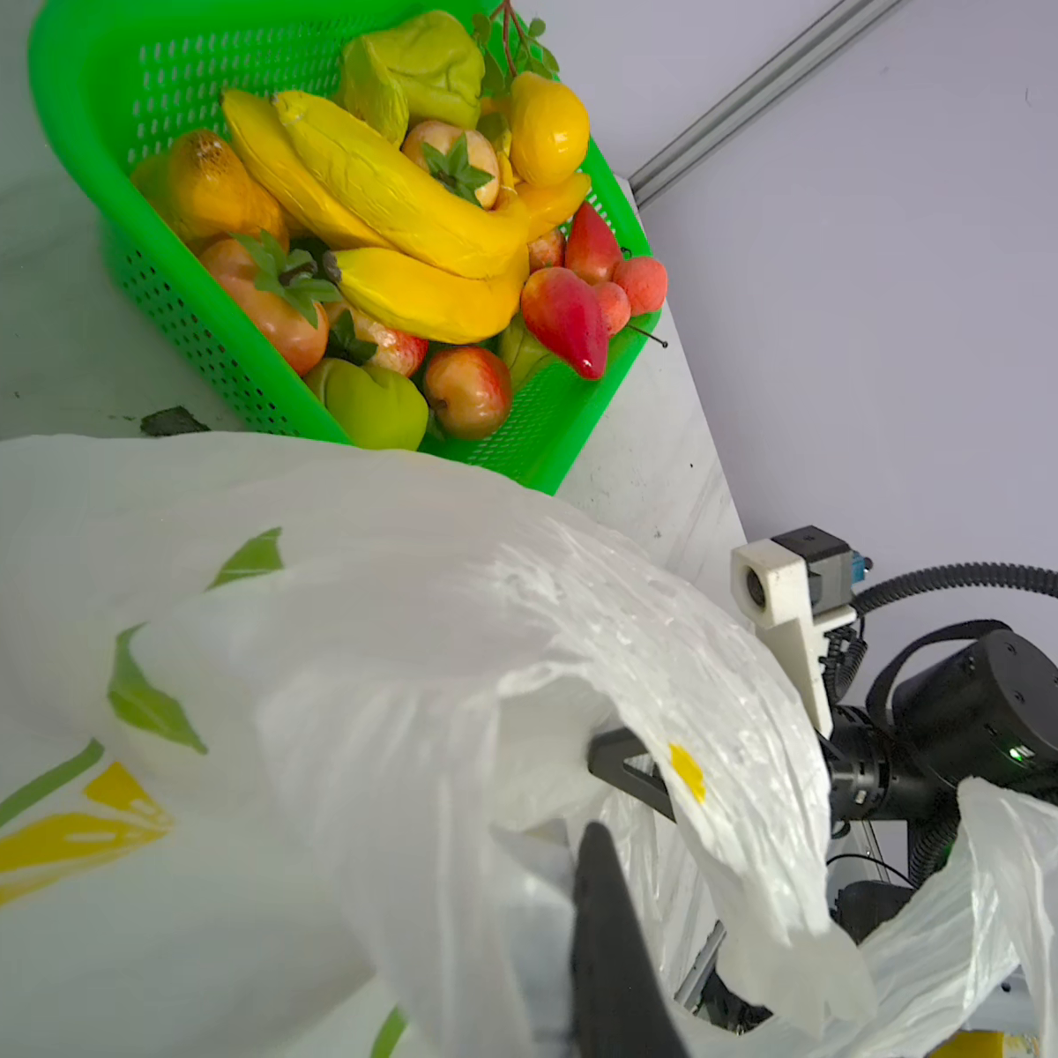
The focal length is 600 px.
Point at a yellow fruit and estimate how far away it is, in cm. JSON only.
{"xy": [433, 226], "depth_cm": 31.1}
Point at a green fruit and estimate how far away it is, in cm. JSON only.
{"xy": [375, 402], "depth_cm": 29.5}
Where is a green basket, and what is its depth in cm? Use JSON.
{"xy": [133, 63], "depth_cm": 23.8}
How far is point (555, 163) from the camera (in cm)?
41.9
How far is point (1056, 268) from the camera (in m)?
0.578
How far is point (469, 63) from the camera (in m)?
0.372
